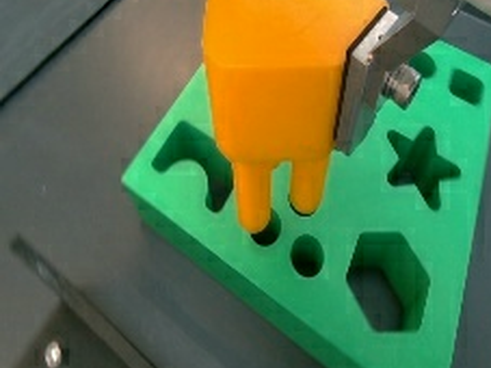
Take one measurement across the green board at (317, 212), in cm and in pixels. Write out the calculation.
Physical span ≈ 24.5 cm
Endpoints: (123, 178), (471, 239)
Span in the image = √((471 − 123)² + (239 − 178)²) = 353 px
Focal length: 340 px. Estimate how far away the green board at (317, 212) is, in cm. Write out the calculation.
Distance = focal length × physical span ÷ span in the image = 340 × 24.5 ÷ 353 = 23.6 cm
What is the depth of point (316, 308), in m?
0.206
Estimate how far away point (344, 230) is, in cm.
22.9
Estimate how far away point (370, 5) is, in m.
0.118
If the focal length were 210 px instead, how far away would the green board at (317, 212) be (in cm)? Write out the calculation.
Distance = focal length × physical span ÷ span in the image = 210 × 24.5 ÷ 353 = 14.6 cm
